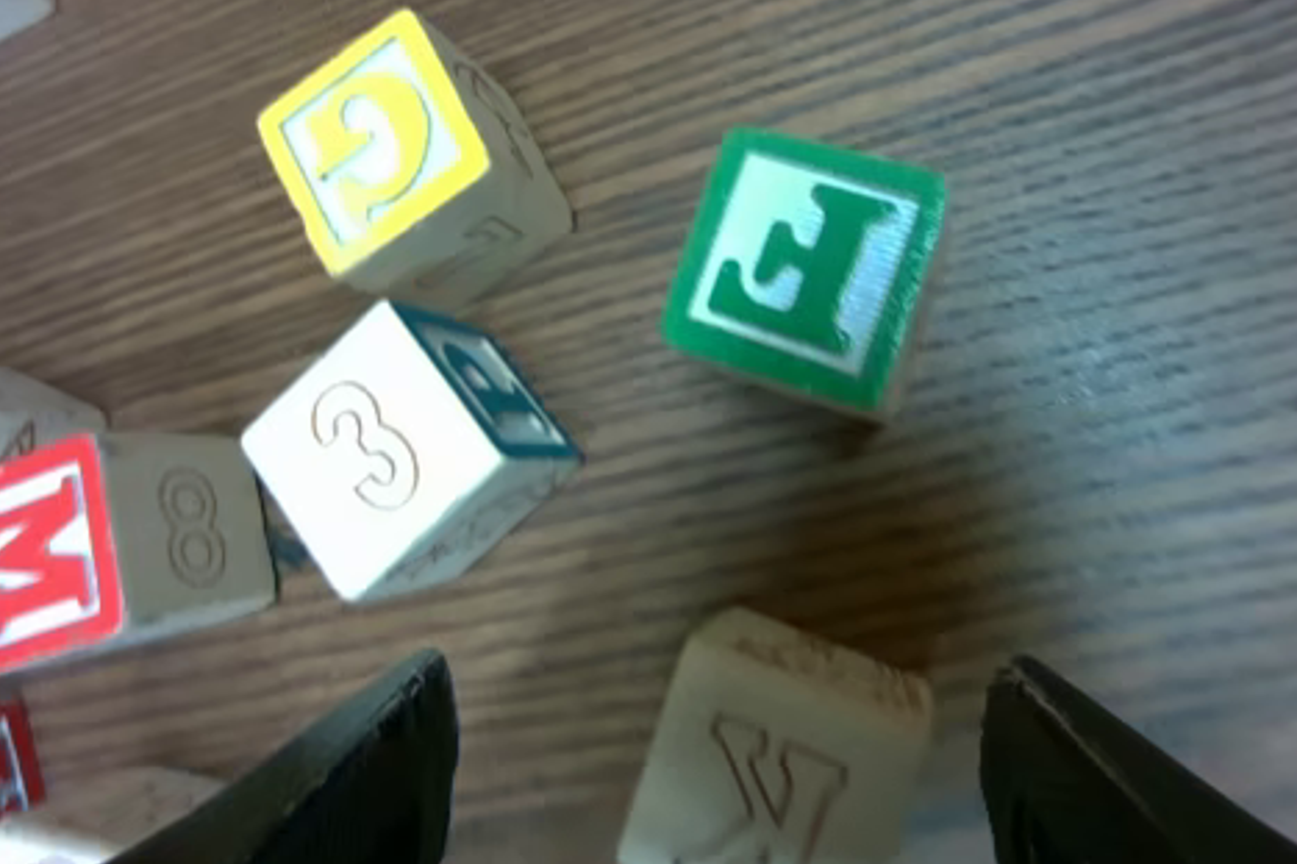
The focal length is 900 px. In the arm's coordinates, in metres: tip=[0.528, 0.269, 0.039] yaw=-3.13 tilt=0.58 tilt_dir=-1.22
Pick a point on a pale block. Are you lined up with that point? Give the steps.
Pale block: pixel (792, 737)
Where the gripper would land: (734, 680)
Offset right in the picture ≈ 0.007 m
Offset up in the picture ≈ -0.006 m
Picture right, in the arm's axes = (cos(yaw), sin(yaw)) = (cos(-3.13), sin(-3.13)) = (-1.000, -0.012)
Picture up, in the arm's axes = (-sin(yaw), cos(yaw)) = (0.012, -1.000)
Move = offset right × picture right + offset up × picture up = 0.007 × (-1.000, -0.012) + (-0.006) × (0.012, -1.000) = (-0.007, 0.006) m
New position = tip + move = (0.528, 0.269) + (-0.007, 0.006) = (0.521, 0.275) m
Length of the move = √((-0.007)² + 0.006²) = 0.009 m
Lined up (within 0.02 m)? 0.009 < 0.02, so yes
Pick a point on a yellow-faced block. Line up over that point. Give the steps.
Yellow-faced block: pixel (429, 201)
Where the gripper would land: (734, 680)
Offset right in the picture ≈ -0.044 m
Offset up in the picture ≈ 0.063 m
Picture right, in the arm's axes = (cos(yaw), sin(yaw)) = (cos(-3.13), sin(-3.13)) = (-1.000, -0.012)
Picture up, in the arm's axes = (-sin(yaw), cos(yaw)) = (0.012, -1.000)
Move = offset right × picture right + offset up × picture up = -0.044 × (-1.000, -0.012) + 0.063 × (0.012, -1.000) = (0.045, -0.062) m
New position = tip + move = (0.528, 0.269) + (0.045, -0.062) = (0.573, 0.207) m
Length of the move = √(0.045² + (-0.062)²) = 0.077 m
Lined up before moving (within 0.02 m)? 0.077 ≥ 0.02, so no
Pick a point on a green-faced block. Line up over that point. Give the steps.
Green-faced block: pixel (798, 281)
Where the gripper would land: (734, 680)
Offset right in the picture ≈ 0.008 m
Offset up in the picture ≈ 0.048 m
Picture right, in the arm's axes = (cos(yaw), sin(yaw)) = (cos(-3.13), sin(-3.13)) = (-1.000, -0.012)
Picture up, in the arm's axes = (-sin(yaw), cos(yaw)) = (0.012, -1.000)
Move = offset right × picture right + offset up × picture up = 0.008 × (-1.000, -0.012) + 0.048 × (0.012, -1.000) = (-0.007, -0.048) m
New position = tip + move = (0.528, 0.269) + (-0.007, -0.048) = (0.521, 0.221) m
Length of the move = √((-0.007)² + (-0.048)²) = 0.049 m
Lined up before moving (within 0.02 m)? 0.049 ≥ 0.02, so no
